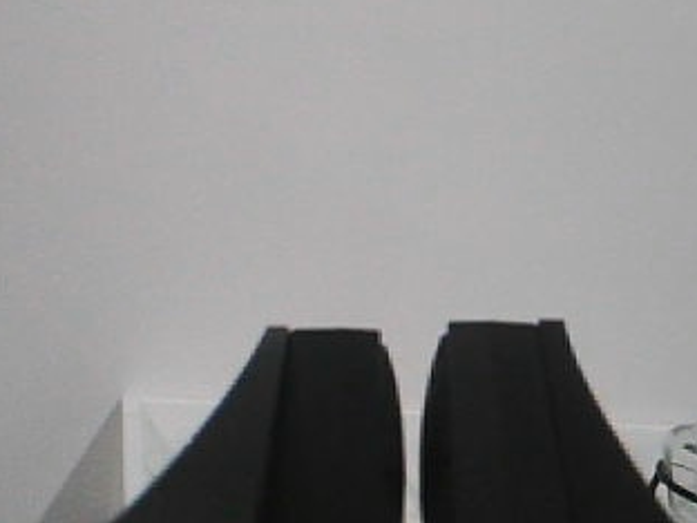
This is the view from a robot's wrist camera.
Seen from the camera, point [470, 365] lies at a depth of 10.4 centimetres.
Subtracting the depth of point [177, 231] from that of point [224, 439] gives -68.2 centimetres.
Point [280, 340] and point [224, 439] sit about 2.0 centimetres from each other.
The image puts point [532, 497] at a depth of 8.8 centimetres.
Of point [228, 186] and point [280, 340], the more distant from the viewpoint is point [228, 186].
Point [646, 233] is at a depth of 86.0 centimetres.
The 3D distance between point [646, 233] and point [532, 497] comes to 80.3 centimetres.
